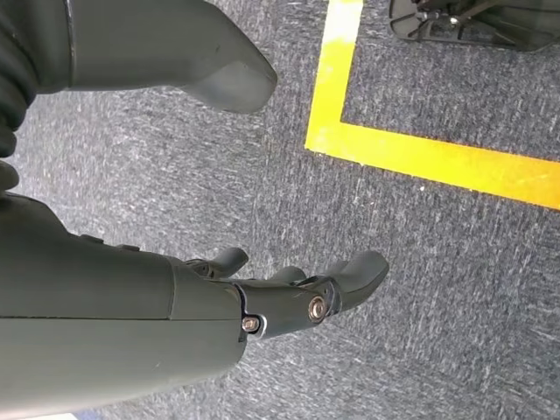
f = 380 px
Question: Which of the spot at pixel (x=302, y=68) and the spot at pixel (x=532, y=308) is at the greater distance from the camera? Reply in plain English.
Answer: The spot at pixel (x=302, y=68), it's more distant.

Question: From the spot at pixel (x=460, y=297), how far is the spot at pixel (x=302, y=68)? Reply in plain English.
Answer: That's roughly 531 millimeters.

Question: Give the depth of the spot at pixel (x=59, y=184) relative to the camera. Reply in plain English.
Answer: About 1189 millimeters from the camera.

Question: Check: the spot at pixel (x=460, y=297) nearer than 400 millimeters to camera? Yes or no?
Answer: no

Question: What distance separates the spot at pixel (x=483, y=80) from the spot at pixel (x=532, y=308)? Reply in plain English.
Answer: ~391 millimeters

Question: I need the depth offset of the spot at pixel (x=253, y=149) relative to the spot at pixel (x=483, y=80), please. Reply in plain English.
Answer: Just about 225 millimeters.

